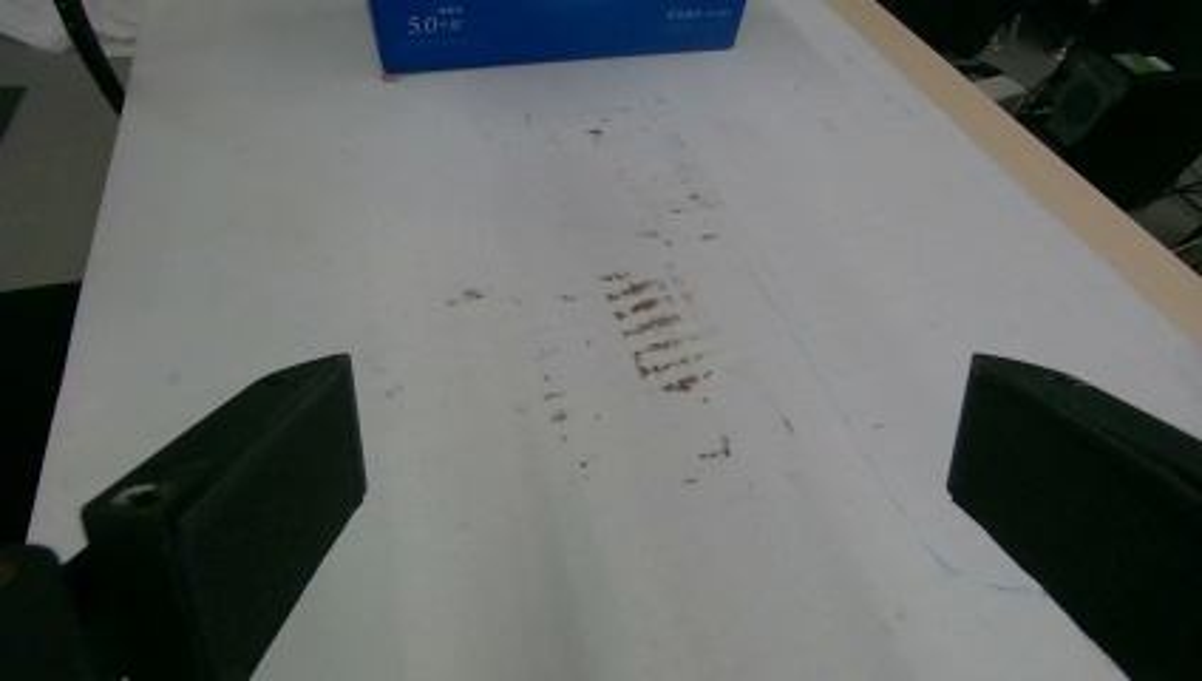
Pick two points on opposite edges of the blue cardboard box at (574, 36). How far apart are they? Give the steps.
Real size ≈ 24.0 cm
Endpoints: (378, 36), (735, 36)
Apparent size = 735 - 378 = 357 px
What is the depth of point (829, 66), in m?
0.44
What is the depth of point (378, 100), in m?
0.37
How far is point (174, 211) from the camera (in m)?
0.30
